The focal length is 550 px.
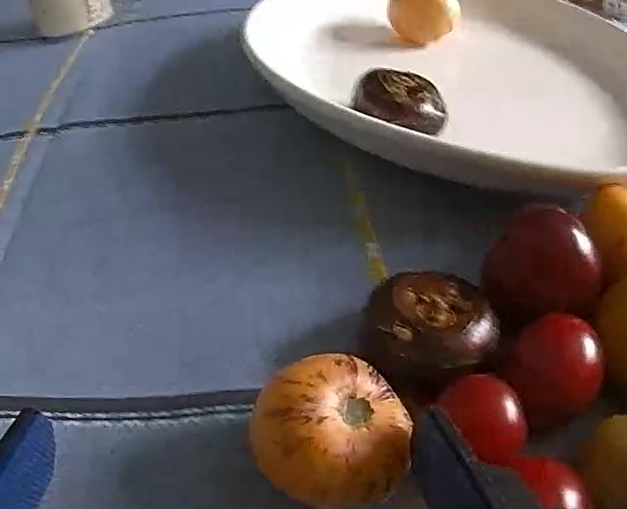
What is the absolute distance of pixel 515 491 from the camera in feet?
0.264

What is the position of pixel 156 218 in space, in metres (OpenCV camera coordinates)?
(-0.062, -0.014, 0.208)

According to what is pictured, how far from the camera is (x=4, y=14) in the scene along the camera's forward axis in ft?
1.338

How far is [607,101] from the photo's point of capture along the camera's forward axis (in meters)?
0.283

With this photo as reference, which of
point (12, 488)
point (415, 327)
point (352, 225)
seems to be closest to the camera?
point (12, 488)

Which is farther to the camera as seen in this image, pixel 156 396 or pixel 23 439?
pixel 156 396

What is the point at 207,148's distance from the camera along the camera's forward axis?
244 mm

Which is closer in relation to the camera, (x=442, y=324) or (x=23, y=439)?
(x=23, y=439)

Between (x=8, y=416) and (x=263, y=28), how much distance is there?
0.225 metres

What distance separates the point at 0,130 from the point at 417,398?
0.255 metres

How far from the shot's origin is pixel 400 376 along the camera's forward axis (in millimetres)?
146

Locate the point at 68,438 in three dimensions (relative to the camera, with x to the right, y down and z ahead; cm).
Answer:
(-7.0, 5.4, 13.9)

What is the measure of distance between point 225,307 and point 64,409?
2.42 inches

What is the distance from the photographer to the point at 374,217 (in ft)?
0.694

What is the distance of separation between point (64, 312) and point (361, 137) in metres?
0.126

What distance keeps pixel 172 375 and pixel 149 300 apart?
33mm

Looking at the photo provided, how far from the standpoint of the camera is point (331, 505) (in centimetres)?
11.6

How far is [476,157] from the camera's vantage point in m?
0.179

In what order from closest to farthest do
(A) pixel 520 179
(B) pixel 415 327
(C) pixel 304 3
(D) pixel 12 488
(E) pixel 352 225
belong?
1. (D) pixel 12 488
2. (B) pixel 415 327
3. (A) pixel 520 179
4. (E) pixel 352 225
5. (C) pixel 304 3

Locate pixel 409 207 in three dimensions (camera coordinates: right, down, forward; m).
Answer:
(0.039, -0.019, 0.217)

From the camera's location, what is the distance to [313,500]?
116mm

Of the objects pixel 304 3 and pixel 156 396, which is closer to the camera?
pixel 156 396

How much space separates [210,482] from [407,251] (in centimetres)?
10.8
